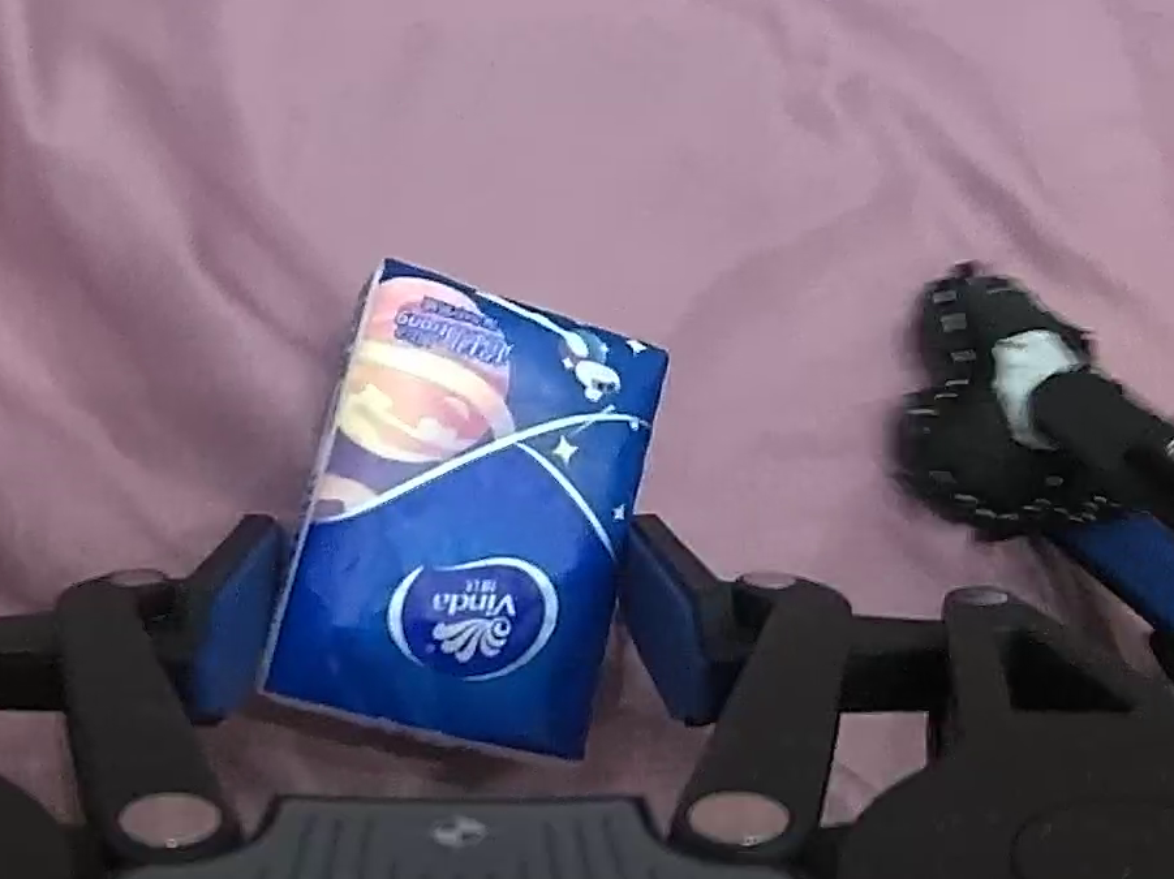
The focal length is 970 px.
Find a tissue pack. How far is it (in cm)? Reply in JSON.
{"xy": [472, 555], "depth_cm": 13.6}
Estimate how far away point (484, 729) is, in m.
0.128
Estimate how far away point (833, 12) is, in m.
0.218
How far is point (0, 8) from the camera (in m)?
0.176
